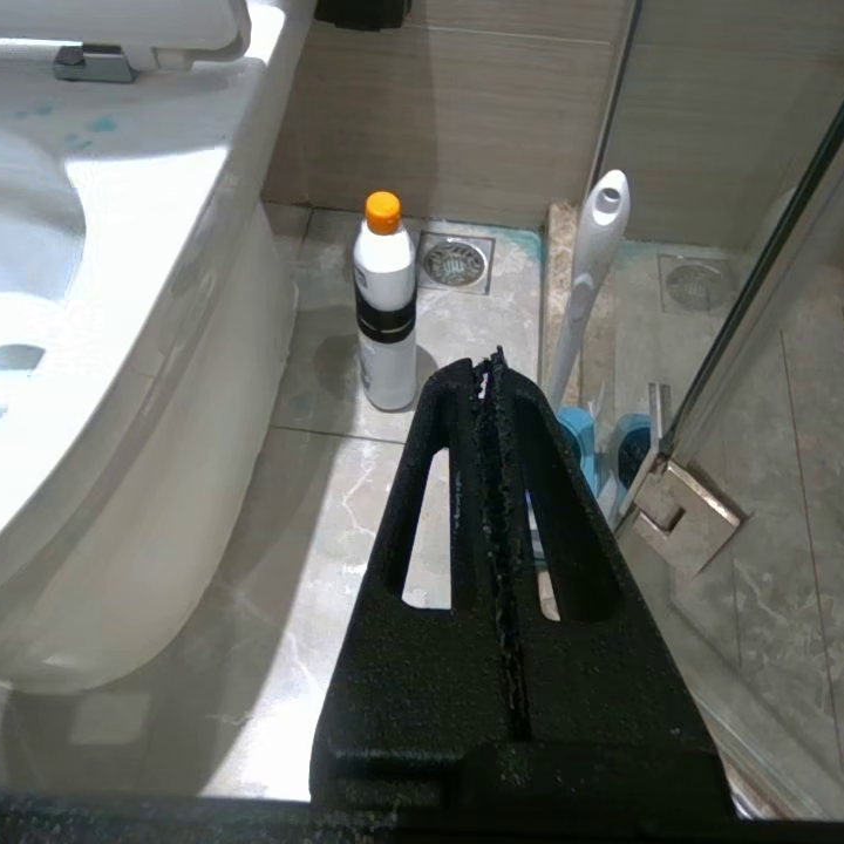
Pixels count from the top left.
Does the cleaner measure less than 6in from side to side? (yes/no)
Yes.
